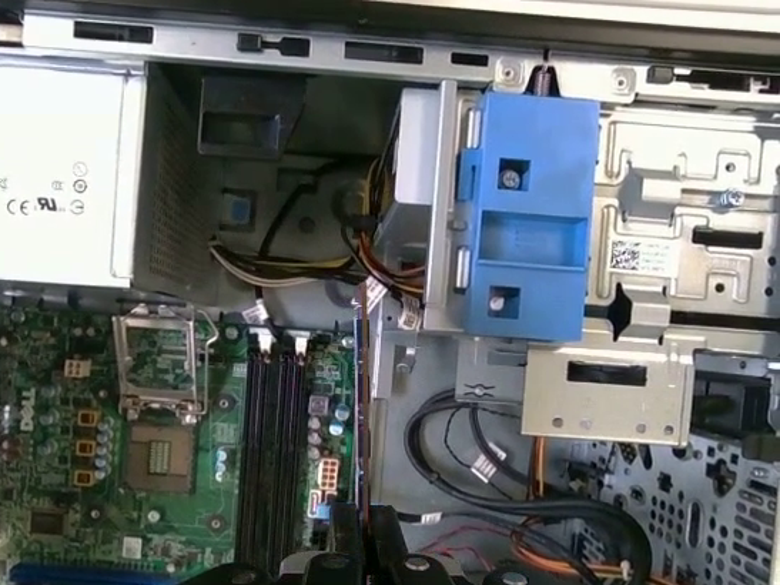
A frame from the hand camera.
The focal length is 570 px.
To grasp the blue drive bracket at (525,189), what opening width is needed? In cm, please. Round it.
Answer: 4cm
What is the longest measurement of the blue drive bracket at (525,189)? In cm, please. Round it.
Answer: 8cm
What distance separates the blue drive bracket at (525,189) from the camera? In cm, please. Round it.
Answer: 19cm
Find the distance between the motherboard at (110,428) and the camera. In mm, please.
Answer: 346mm
